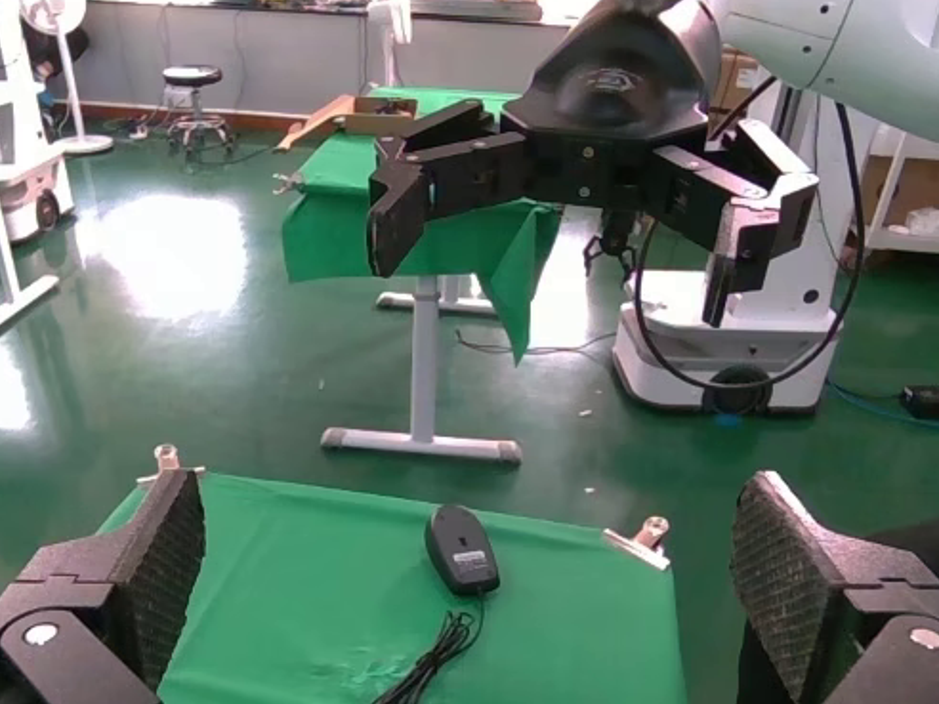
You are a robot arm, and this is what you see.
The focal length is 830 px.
Input: Confirm or deny: the black mouse is wider than 10cm.
Output: No.
